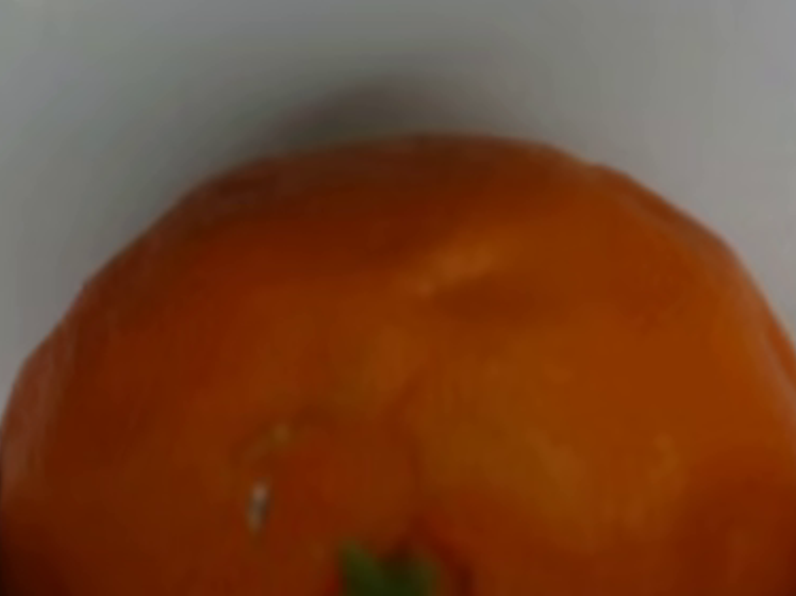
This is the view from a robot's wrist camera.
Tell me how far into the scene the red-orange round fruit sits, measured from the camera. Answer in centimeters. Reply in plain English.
I'd say 8.7 cm.
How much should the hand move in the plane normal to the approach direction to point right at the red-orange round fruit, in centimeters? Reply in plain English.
About 0.0 cm right and 2.8 cm up.
